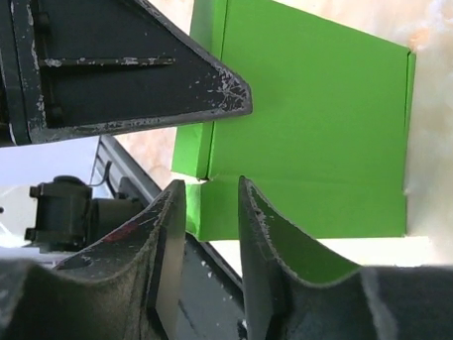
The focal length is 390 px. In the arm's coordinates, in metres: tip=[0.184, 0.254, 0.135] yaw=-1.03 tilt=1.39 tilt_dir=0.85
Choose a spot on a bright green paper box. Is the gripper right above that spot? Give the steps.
Bright green paper box: pixel (322, 141)
Spot straight below the gripper: (331, 201)
Offset right in the image ≈ 0.004 m
Offset up in the image ≈ 0.027 m
Image right, in the arm's axes = (cos(yaw), sin(yaw)) = (cos(-1.03), sin(-1.03)) = (0.515, -0.857)
Image up, in the arm's axes = (-sin(yaw), cos(yaw)) = (0.857, 0.515)
Move = offset right * image right + offset up * image up = 0.004 * (0.515, -0.857) + 0.027 * (0.857, 0.515) = (0.025, 0.010) m
Goal = tip + move = (0.184, 0.254) + (0.025, 0.010) = (0.209, 0.264) m
Length of the move = sqrt(0.025^2 + 0.010^2) = 0.027 m
Lined up (within 0.02 m)? 0.027 >= 0.02, so no
